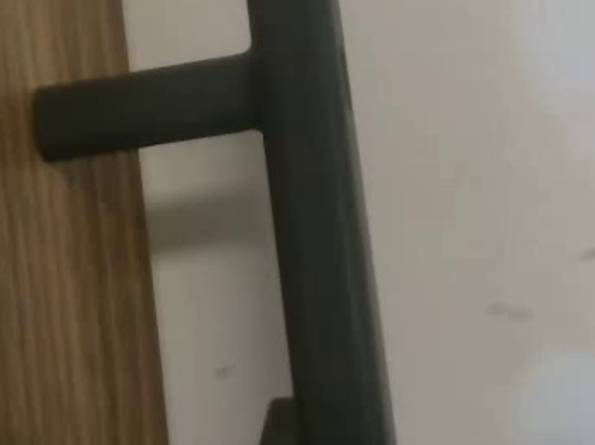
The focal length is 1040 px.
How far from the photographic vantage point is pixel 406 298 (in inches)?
9.42

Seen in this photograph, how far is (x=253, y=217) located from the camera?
25.0 centimetres

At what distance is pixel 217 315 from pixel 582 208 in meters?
0.089

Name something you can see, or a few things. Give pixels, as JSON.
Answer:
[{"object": "black bar handle", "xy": [312, 260]}]

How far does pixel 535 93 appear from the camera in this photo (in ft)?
0.785

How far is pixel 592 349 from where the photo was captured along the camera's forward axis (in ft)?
0.750

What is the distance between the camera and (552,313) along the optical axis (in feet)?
0.759

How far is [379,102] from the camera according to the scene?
0.247 meters

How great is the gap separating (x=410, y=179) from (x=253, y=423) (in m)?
0.068

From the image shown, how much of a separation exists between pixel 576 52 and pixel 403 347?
0.260ft

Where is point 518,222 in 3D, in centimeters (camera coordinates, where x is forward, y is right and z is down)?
(23.6, 5.1, 0.0)

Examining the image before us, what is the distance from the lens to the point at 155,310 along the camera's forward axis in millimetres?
248

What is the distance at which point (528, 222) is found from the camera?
0.773ft

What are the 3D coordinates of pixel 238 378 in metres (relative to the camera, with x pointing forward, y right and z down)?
(0.245, -0.014, 0.037)

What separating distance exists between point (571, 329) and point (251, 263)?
7.6cm
